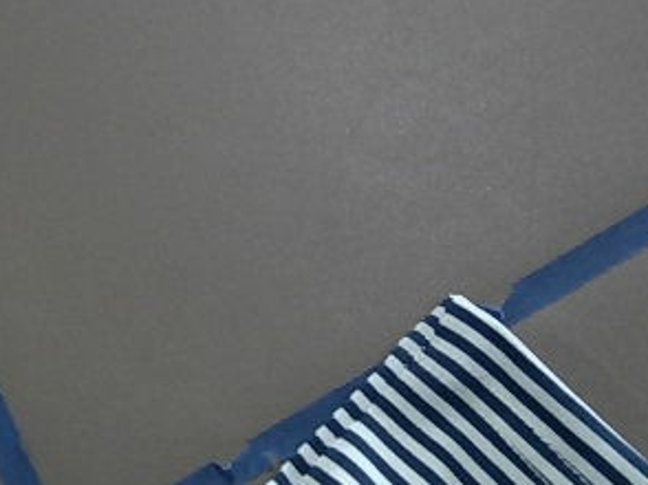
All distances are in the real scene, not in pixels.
<question>How long would a straight line from the spot at pixel column 80, row 349 to the spot at pixel column 494, row 67 be?</question>
<answer>14.4 centimeters</answer>
<question>How far back from the lens is the spot at pixel column 516, row 65?</question>
<answer>30.1 centimeters</answer>
<question>Report the depth value at the spot at pixel column 34, row 151.</question>
<answer>31.8 centimeters</answer>
<question>Give me the direct distance from the spot at pixel column 252, row 76 to the spot at pixel column 34, row 151.</question>
<answer>7.2 centimeters</answer>
<question>What depth would a depth sensor at the camera report for the spot at pixel column 494, row 67?</question>
<answer>30.2 centimeters</answer>
<question>Determine the distance from the spot at pixel column 435, row 87 to the spot at pixel column 516, row 65.</question>
<answer>2.4 centimeters</answer>
<question>depth of the spot at pixel column 208, row 104</question>
<answer>31.4 centimeters</answer>
